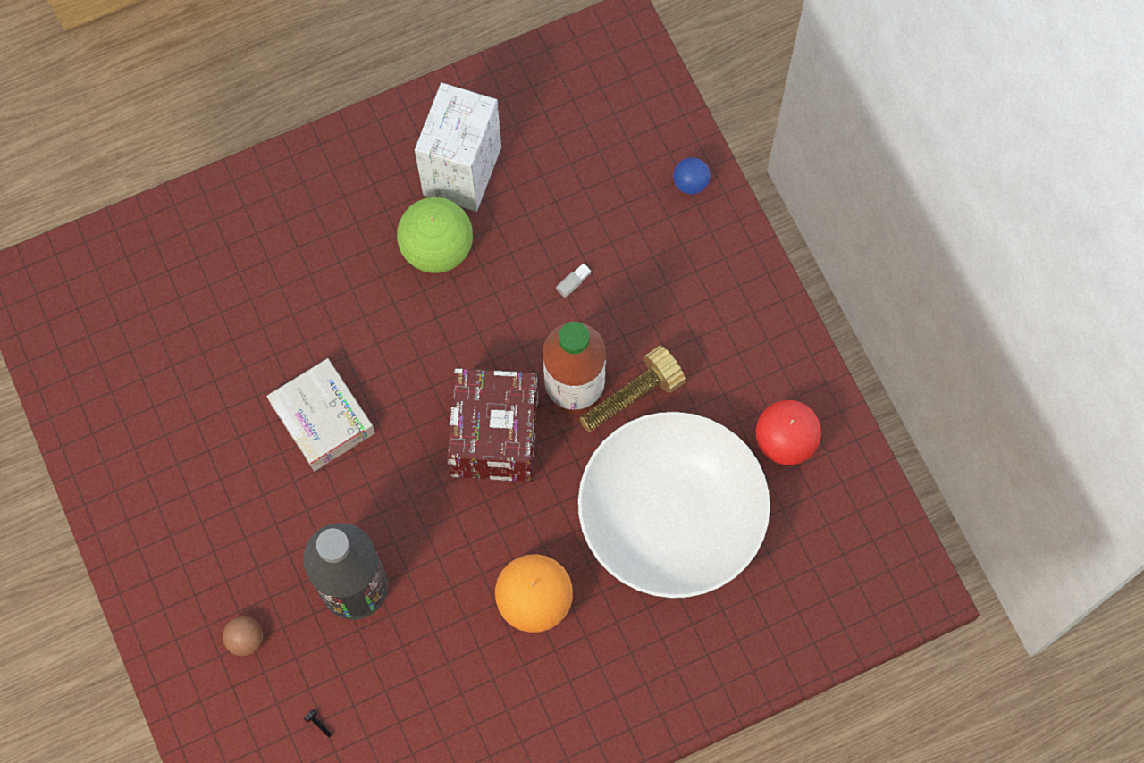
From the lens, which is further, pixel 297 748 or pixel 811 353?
pixel 811 353

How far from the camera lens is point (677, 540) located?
2.009m

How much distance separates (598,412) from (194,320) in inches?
17.68

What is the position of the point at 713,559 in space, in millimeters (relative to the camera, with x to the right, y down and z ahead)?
(145, 183, 1994)

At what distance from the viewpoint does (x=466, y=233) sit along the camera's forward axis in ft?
6.764

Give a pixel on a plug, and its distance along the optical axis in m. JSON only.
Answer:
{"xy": [573, 280], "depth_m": 2.090}

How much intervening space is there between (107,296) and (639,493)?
2.010 feet

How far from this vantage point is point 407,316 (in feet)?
6.861

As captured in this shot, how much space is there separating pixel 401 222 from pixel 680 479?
400 mm

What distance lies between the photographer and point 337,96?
301.2 cm

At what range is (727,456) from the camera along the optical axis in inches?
79.30

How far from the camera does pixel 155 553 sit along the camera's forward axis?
6.598ft

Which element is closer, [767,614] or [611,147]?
[767,614]

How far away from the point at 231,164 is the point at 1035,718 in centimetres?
136.2

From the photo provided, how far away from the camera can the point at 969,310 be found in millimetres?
2375

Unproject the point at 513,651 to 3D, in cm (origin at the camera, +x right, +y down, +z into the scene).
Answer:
(-5.9, 27.5, 197.8)

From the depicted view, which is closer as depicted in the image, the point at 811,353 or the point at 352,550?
the point at 352,550

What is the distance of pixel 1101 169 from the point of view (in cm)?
186.0
